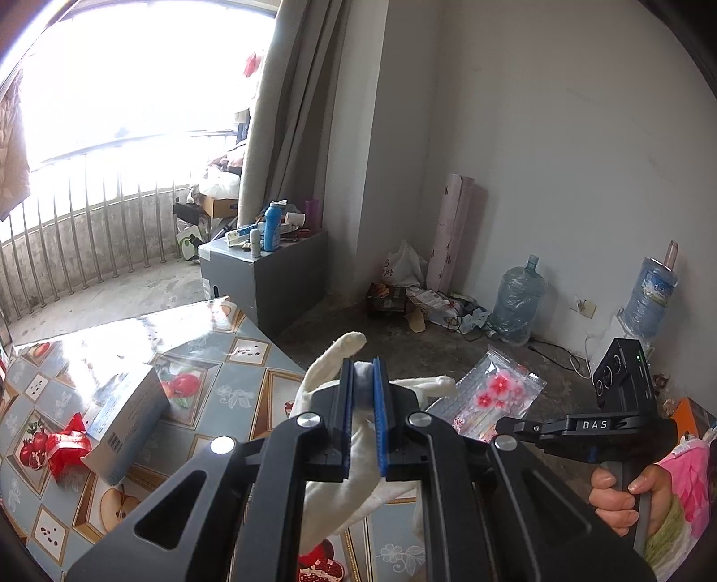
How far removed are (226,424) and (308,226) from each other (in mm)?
1143

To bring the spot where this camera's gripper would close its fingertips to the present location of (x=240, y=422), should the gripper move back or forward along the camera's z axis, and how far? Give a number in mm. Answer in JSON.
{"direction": "forward", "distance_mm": 173}

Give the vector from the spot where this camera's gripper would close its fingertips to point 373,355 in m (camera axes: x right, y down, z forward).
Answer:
(0.060, 0.190, 1.050)

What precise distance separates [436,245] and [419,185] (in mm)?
421

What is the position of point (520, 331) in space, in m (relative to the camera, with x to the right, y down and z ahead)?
(0.883, 0.153, 1.330)

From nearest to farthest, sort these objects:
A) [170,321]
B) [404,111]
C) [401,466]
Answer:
[401,466]
[170,321]
[404,111]

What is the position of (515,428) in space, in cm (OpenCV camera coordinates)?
(13.6, 10.9, 19.5)

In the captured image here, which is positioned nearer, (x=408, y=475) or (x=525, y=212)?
(x=408, y=475)

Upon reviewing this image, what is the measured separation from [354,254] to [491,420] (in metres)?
1.275

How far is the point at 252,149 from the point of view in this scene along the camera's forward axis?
1106 mm

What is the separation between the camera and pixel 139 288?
141.8cm

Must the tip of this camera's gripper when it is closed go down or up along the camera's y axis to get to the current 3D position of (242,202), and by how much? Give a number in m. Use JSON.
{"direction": "up", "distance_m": 0.534}

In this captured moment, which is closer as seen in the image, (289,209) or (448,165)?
(289,209)

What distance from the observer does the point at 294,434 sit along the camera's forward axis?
63 mm

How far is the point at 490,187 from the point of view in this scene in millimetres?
1392

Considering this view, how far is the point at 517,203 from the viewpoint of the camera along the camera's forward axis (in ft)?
4.362

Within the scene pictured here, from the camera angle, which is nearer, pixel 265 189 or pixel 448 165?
pixel 265 189

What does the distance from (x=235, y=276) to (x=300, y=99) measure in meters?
0.961

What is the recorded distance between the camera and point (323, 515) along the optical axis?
9.8 cm

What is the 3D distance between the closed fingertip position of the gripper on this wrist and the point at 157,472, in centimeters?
29.1

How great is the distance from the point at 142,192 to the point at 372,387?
7.473ft

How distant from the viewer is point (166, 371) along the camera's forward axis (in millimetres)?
345

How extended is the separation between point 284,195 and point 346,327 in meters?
0.778

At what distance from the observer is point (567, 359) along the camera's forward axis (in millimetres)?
1272

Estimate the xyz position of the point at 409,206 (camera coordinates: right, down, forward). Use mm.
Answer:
(312, -599, 1612)

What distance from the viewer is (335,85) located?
1138mm

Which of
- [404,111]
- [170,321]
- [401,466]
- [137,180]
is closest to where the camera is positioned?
[401,466]
